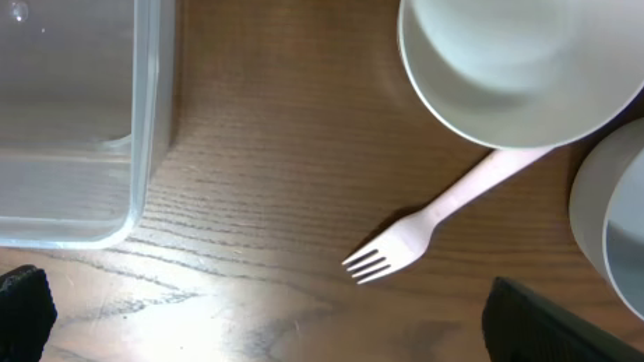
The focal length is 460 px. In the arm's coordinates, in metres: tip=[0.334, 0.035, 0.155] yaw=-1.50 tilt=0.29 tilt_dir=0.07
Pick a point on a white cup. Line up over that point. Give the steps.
White cup: at (643, 186)
Spot straight below the gripper: (263, 163)
Error right in the picture ~ 0.220 m
Error up in the picture ~ -0.013 m
Picture right, in the arm's axes = (cos(yaw), sin(yaw)) = (cos(-1.50), sin(-1.50)) = (0.071, -0.997)
Picture up, in the arm's axes = (-sin(yaw), cos(yaw)) = (0.997, 0.071)
Move = error right * picture right + error up * picture up = 0.220 * (0.071, -0.997) + (-0.013) * (0.997, 0.071) = (0.003, -0.220) m
Target = tip + move = (0.334, 0.035) + (0.003, -0.220) = (0.337, -0.185) m
Length of the move = sqrt(0.003**2 + (-0.220)**2) = 0.220 m
Lined up already (within 0.02 m)? 0.220 >= 0.02, so no
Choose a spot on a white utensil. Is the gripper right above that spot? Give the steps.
White utensil: at (397, 248)
Spot straight below the gripper: (263, 163)
Error right in the picture ~ 0.077 m
Error up in the picture ~ -0.048 m
Picture right, in the arm's axes = (cos(yaw), sin(yaw)) = (cos(-1.50), sin(-1.50)) = (0.071, -0.997)
Picture up, in the arm's axes = (-sin(yaw), cos(yaw)) = (0.997, 0.071)
Move = error right * picture right + error up * picture up = 0.077 * (0.071, -0.997) + (-0.048) * (0.997, 0.071) = (-0.042, -0.080) m
Target = tip + move = (0.334, 0.035) + (-0.042, -0.080) = (0.292, -0.045) m
Length of the move = sqrt((-0.042)**2 + (-0.080)**2) = 0.090 m
Lined up (within 0.02 m)? 0.090 >= 0.02, so no
